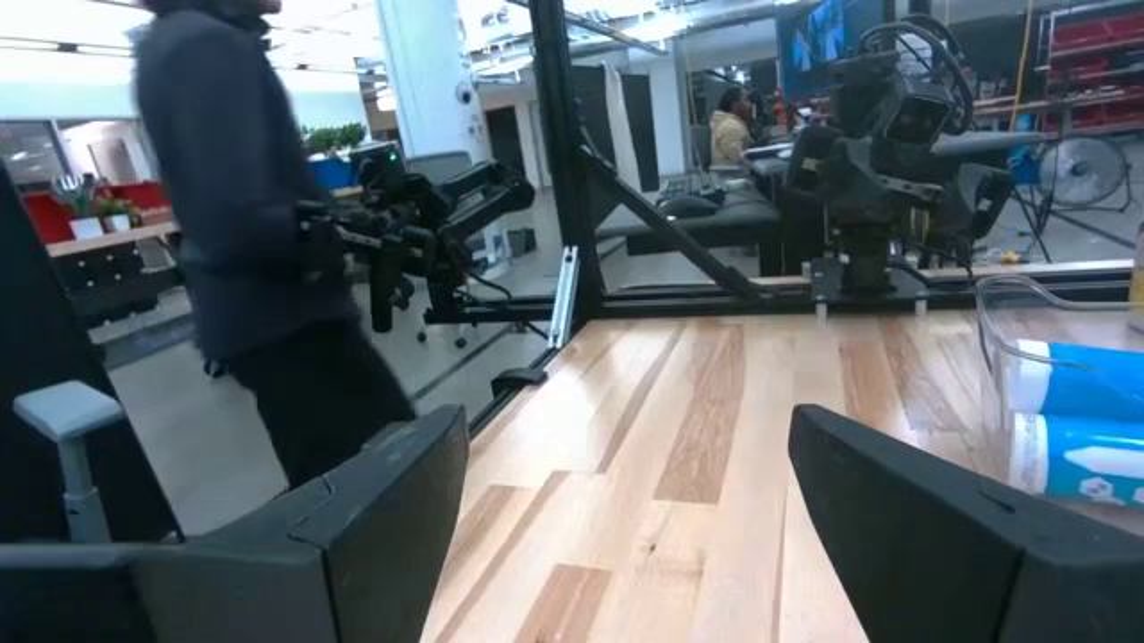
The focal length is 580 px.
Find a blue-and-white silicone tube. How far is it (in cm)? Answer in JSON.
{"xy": [1075, 454], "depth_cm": 32.4}
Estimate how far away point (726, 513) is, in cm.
38.2
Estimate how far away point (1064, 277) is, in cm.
66.5
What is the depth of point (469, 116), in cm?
429.1
